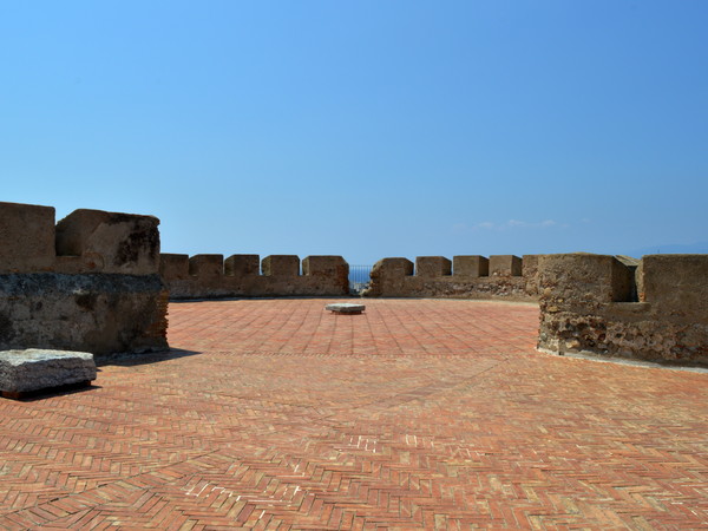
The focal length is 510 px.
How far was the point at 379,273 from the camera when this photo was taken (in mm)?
19703

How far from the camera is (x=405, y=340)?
30.2 feet

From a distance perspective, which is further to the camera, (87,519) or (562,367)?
(562,367)

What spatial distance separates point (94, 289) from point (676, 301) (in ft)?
26.3

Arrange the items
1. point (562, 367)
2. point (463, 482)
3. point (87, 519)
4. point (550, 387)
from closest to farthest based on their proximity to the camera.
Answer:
1. point (87, 519)
2. point (463, 482)
3. point (550, 387)
4. point (562, 367)

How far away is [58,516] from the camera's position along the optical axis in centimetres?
273

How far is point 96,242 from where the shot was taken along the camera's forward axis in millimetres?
7559

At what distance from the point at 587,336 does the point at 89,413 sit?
6526 millimetres

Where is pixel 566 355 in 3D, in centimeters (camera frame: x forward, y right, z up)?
(766, 320, -136)

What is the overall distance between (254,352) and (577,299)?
501cm

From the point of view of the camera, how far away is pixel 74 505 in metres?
2.85

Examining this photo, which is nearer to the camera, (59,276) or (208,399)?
(208,399)

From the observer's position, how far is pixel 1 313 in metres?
6.27

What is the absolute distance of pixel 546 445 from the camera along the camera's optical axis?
3.92 meters

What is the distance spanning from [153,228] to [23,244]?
2.02m

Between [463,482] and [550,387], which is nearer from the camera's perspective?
[463,482]

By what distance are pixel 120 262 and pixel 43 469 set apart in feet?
16.5

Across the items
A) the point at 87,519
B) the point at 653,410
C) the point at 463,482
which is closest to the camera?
the point at 87,519

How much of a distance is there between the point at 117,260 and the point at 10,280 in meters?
1.56

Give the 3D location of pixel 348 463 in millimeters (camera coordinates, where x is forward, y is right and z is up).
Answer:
(3520, -37, -1366)

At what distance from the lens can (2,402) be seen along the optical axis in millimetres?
4898

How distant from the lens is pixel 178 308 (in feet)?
48.4

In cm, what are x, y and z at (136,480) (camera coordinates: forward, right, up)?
(318, -136, -135)
